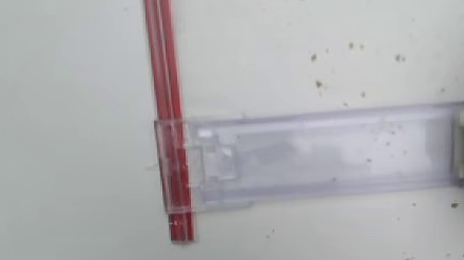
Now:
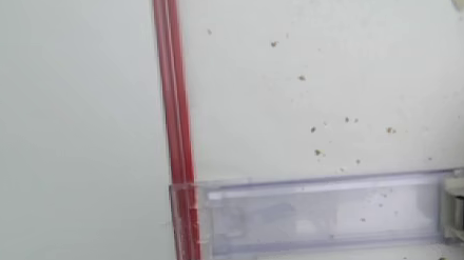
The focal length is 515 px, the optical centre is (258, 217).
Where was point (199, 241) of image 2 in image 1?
[189, 185]
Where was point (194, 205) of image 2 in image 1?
[182, 145]
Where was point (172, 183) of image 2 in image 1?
[158, 119]
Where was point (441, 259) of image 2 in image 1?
[453, 205]
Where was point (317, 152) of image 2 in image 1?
[319, 83]
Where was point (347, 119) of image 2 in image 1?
[351, 45]
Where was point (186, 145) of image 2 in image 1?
[172, 76]
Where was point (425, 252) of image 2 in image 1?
[436, 197]
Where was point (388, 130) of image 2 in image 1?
[397, 57]
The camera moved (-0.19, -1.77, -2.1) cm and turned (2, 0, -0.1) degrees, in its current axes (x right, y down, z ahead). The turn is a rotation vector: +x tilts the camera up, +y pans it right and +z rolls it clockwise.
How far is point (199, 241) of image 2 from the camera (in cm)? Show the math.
In image 1: (189, 185)
Lens distortion: small
With the camera's turn undone = (189, 185) rotated by (-2, 0, 0.1) degrees = (189, 203)
Shift in y = 203 - 241 = -38 px
Pixels from centre = 203 - 217 = -14 px
Depth = (focal length * move down - pixels from centre * move ahead) / shift = (515 * (-1.77) - (-14) * (-2.1)) / (-38) = (-911.55 - 29.4) / (-38) = -940.95 / (-38) = 24.8 cm
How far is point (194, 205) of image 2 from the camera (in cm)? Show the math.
In image 1: (182, 145)
Lens distortion: small
With the camera's turn undone = (182, 145) rotated by (-2, 0, 0.1) degrees = (182, 163)
Shift in y = 163 - 205 = -42 px
Pixels from centre = 163 - 217 = -54 px
Depth = (focal length * move down - pixels from centre * move ahead) / shift = (515 * (-1.77) - (-54) * (-2.1)) / (-42) = (-911.55 - 113.4) / (-42) = -1024.95 / (-42) = 24.4 cm
